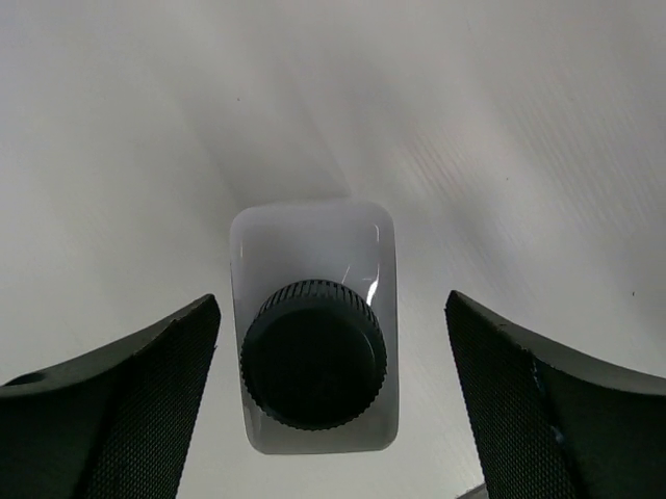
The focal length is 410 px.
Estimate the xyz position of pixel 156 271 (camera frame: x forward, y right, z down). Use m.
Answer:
(0.265, -0.118, 0.012)

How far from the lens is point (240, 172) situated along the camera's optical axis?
0.842ft

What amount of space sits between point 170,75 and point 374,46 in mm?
126

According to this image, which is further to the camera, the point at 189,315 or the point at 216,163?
the point at 216,163

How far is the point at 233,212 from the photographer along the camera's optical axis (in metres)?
0.260

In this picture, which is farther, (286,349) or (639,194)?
(639,194)

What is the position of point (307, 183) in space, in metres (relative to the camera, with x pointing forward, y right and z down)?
(0.258, -0.018, -0.044)

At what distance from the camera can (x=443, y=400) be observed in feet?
0.927

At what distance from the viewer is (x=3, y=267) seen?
0.263m

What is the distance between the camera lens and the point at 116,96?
0.248m

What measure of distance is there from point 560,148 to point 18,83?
339mm

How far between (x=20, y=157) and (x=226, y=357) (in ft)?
0.596

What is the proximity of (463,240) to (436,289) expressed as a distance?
3.7 centimetres

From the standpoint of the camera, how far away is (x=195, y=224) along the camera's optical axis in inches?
10.28

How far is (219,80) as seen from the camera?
0.248 meters

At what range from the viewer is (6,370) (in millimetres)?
274

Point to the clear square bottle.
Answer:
(312,244)

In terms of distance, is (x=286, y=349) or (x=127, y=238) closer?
(x=286, y=349)
